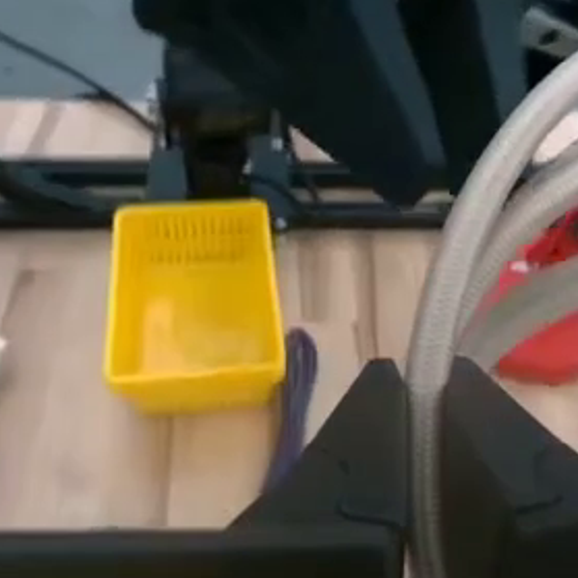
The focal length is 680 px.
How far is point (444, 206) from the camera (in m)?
0.613
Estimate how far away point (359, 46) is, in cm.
11.9
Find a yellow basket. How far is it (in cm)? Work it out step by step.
Position in the image: (195, 342)
Endpoints: (194, 204), (194, 411)
Span in the image = 411 - 204 = 207 px
True span: about 15.6 cm
Distance = focal length * true span / span in the image = 680 * 15.6 / 207 = 51.2 cm
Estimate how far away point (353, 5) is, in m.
0.119
